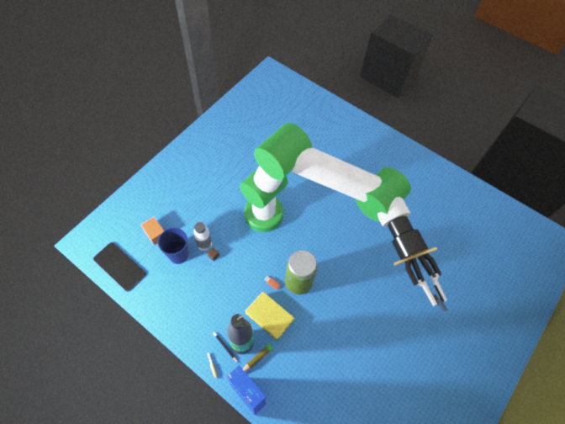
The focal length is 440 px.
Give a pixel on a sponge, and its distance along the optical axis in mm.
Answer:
(270, 315), 1176 mm

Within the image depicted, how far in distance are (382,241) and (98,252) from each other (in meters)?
0.83

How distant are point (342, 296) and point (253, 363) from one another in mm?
305

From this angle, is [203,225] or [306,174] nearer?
[306,174]

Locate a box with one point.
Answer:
(152,230)

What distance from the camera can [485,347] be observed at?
1.19m

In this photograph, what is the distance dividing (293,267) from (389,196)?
298mm

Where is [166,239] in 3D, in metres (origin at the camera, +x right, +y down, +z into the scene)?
(-0.326, 0.076, 1.227)

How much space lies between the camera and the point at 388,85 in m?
2.81

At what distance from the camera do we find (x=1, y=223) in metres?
2.32

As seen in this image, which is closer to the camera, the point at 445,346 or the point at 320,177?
the point at 320,177

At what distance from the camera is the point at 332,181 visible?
999mm

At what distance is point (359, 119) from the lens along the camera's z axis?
154.2cm

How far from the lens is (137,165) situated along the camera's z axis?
8.295ft

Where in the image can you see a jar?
(300,272)

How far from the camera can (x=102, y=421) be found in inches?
74.70

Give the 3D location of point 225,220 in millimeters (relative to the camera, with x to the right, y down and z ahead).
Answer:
(-172, 27, 1336)

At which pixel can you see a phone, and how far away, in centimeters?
[119,267], 124.5 centimeters

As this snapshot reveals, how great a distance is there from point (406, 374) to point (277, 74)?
1.10 metres

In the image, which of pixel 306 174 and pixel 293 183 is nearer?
pixel 306 174

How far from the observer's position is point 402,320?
47.75 inches
